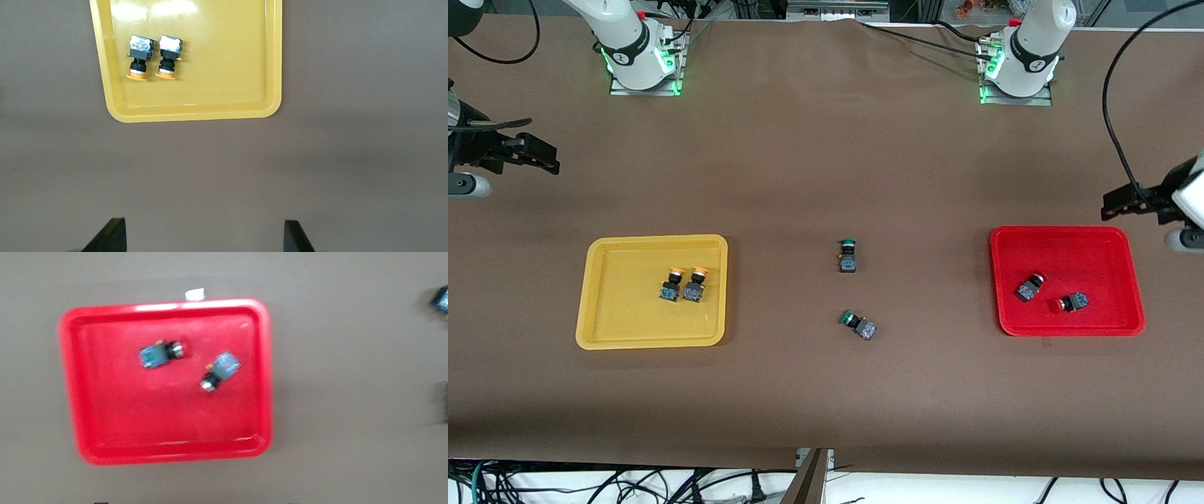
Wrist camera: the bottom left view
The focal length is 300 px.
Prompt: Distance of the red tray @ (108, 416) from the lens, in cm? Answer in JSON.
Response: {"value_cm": 52.6}

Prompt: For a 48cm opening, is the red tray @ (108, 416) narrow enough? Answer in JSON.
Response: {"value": true}

